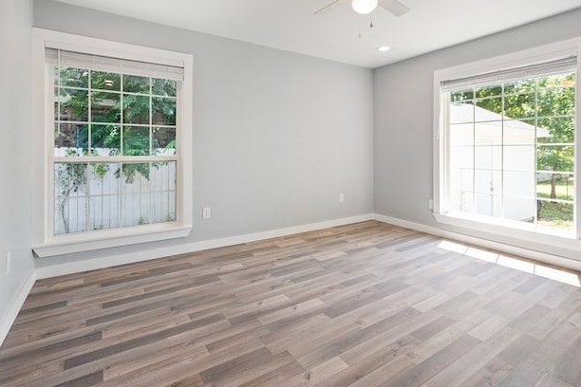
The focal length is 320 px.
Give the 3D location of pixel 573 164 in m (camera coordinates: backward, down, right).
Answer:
(-3.09, -0.28, 2.79)

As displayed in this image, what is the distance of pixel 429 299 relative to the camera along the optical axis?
2.49 metres

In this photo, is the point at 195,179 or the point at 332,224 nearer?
the point at 195,179

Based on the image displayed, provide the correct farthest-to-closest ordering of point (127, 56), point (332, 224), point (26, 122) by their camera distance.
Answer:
1. point (332, 224)
2. point (127, 56)
3. point (26, 122)

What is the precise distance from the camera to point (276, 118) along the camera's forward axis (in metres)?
4.20

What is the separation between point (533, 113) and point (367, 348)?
3.20 metres

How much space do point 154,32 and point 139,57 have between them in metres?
0.33

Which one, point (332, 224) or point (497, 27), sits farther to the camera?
point (332, 224)

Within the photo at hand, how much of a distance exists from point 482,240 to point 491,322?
1963 mm

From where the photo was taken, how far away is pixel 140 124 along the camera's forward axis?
3382 millimetres

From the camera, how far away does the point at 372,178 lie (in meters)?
5.30

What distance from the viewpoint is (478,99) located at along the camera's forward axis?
3.92 m

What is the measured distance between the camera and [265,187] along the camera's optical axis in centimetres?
416

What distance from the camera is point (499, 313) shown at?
2.27 metres

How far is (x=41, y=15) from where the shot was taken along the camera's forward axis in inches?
111

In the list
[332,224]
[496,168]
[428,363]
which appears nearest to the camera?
[428,363]

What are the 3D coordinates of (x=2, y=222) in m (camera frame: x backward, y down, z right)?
(-2.00, 0.18, -1.80)

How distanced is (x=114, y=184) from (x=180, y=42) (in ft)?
5.54

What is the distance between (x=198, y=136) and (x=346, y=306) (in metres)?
2.43

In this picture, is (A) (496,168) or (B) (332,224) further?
(B) (332,224)

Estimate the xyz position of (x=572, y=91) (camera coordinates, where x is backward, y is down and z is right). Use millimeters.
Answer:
(-3116, -1013, 2804)

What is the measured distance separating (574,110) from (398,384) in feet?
10.4

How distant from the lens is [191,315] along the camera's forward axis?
228cm
